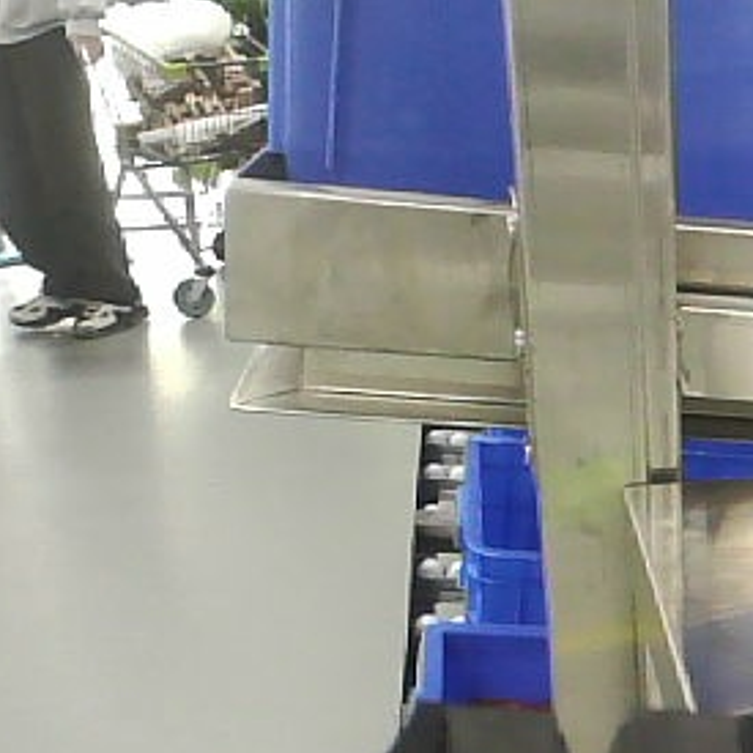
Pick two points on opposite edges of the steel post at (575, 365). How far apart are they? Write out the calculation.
Real size ≈ 6.2 cm
Endpoints: (523, 367), (673, 362)
Size in pixels = √((673 - 523)² + (367 - 362)²) = 150 px
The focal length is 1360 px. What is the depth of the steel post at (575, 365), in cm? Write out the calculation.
Depth = focal length × real size / size in pixels = 1360 × 6.2 / 150 = 56.2 cm
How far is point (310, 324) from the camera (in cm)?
58.6
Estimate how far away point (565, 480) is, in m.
0.568
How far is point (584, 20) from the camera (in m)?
0.499
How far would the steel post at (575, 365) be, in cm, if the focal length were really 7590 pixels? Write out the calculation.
Depth = focal length × real size / size in pixels = 7590 × 6.2 / 150 = 313.7 cm
